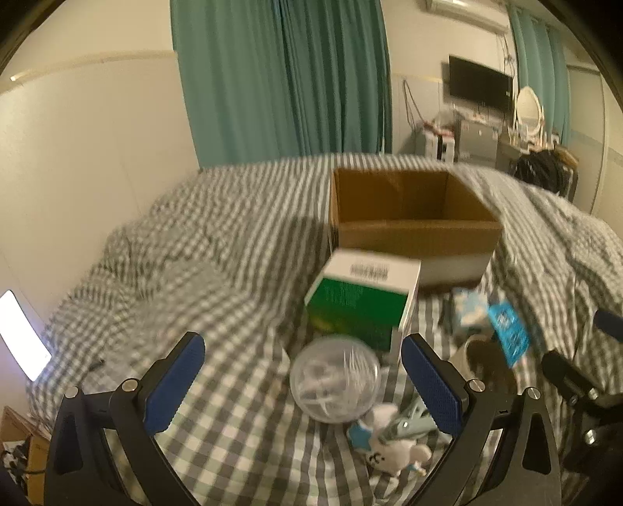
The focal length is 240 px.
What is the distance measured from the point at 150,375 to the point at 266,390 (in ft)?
0.416

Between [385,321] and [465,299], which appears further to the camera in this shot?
[465,299]

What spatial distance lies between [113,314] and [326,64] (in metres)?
2.465

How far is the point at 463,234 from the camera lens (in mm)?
223

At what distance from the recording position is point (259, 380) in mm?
179

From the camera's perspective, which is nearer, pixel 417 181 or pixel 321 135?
pixel 417 181

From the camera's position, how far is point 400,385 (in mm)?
195

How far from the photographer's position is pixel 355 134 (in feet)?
6.925

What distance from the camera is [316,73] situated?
1712 mm

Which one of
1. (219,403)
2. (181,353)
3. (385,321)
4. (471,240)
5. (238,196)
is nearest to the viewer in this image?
(181,353)

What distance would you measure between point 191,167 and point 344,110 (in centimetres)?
186.1

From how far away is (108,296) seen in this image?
0.331 m

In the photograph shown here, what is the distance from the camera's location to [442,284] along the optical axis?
0.276 metres

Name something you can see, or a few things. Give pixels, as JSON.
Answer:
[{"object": "clear tub", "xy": [334, 380]}]

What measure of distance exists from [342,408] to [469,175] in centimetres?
66.8

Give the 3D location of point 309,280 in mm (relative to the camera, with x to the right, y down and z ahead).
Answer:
(8, 18, 315)

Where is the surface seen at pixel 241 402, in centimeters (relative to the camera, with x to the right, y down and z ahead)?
(-4.7, 10.2, 15.6)

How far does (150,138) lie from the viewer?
51.2 centimetres
